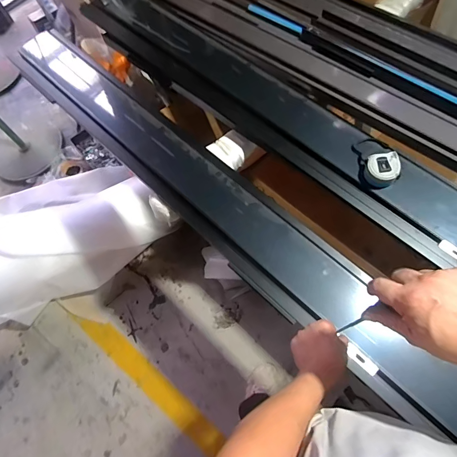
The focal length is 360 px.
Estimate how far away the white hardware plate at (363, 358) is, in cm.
65.5
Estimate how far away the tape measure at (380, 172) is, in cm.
74.2
